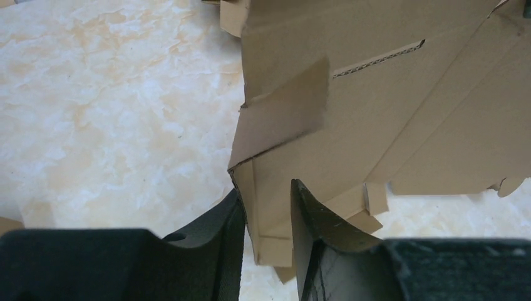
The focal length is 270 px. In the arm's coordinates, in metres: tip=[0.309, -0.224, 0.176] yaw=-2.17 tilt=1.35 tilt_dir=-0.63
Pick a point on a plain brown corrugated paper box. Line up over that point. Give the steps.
Plain brown corrugated paper box: pixel (349, 61)
Going straight down, the gripper lands at: (254, 236)
Offset right in the image ≈ 0.030 m
Offset up in the image ≈ 0.038 m
Image right, in the arm's axes = (cos(yaw), sin(yaw)) = (cos(-2.17), sin(-2.17)) = (-0.564, -0.826)
Image up, in the arm's axes = (-sin(yaw), cos(yaw)) = (0.826, -0.564)
Move = offset right * image right + offset up * image up = 0.030 * (-0.564, -0.826) + 0.038 * (0.826, -0.564) = (0.014, -0.046) m
Goal = tip + move = (0.309, -0.224) + (0.014, -0.046) = (0.323, -0.270) m
Distance to move = sqrt(0.014^2 + (-0.046)^2) = 0.048 m
Lined up already (within 0.02 m)? 0.048 >= 0.02, so no
